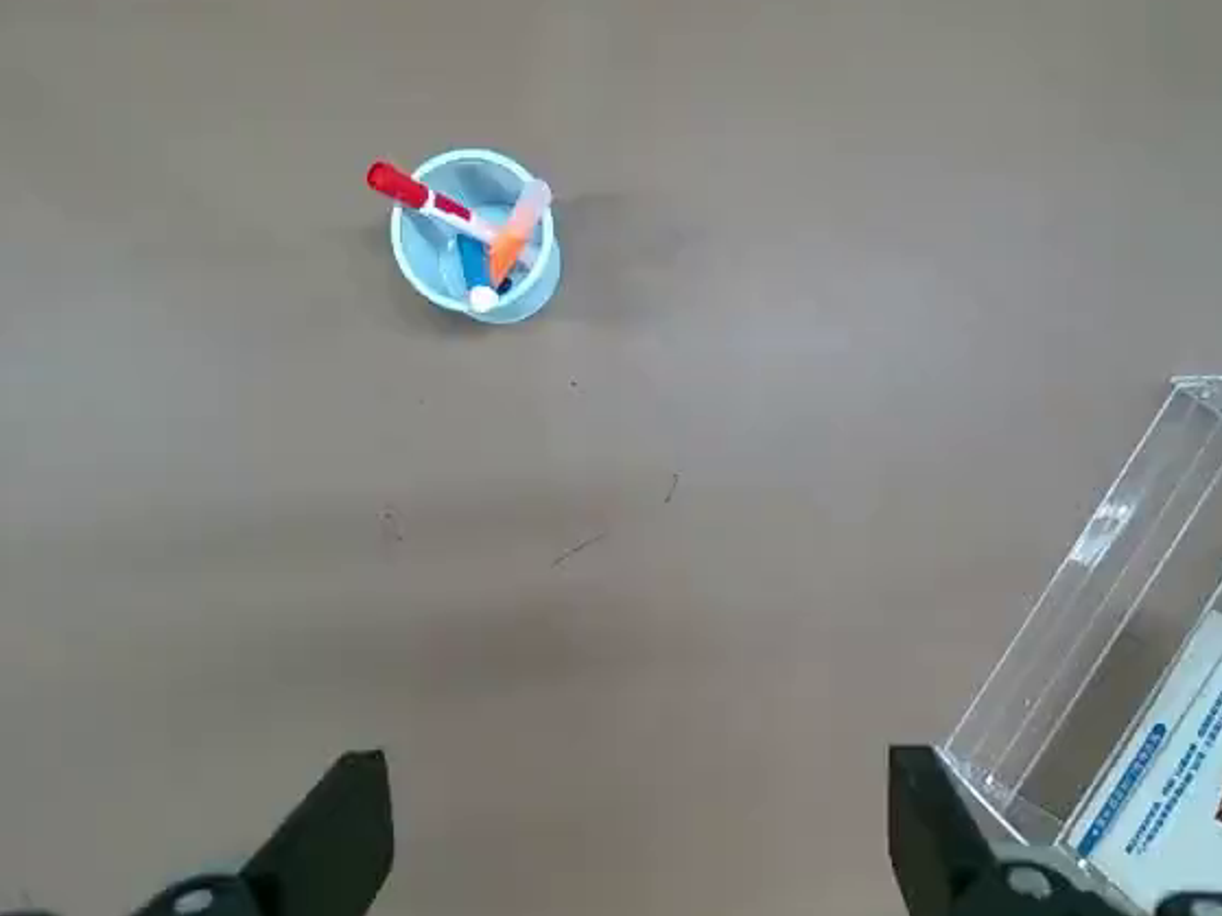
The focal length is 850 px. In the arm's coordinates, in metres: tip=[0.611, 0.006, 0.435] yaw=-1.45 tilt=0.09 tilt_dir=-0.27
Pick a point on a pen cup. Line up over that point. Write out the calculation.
Pen cup: at (475, 232)
Going straight down, the gripper lands at: (663, 514)
Offset right in the picture ~ -0.108 m
Offset up in the picture ~ 0.175 m
Picture right, in the arm's axes = (cos(yaw), sin(yaw)) = (cos(-1.45), sin(-1.45)) = (0.121, -0.993)
Picture up, in the arm's axes = (-sin(yaw), cos(yaw)) = (0.993, 0.121)
Move = offset right * picture right + offset up * picture up = -0.108 * (0.121, -0.993) + 0.175 * (0.993, 0.121) = (0.161, 0.128) m
Goal = tip + move = (0.611, 0.006) + (0.161, 0.128) = (0.772, 0.134) m
Distance to move = sqrt(0.161**2 + 0.128**2) = 0.206 m
Lined up before moving (within 0.02 m)? 0.206 >= 0.02, so no
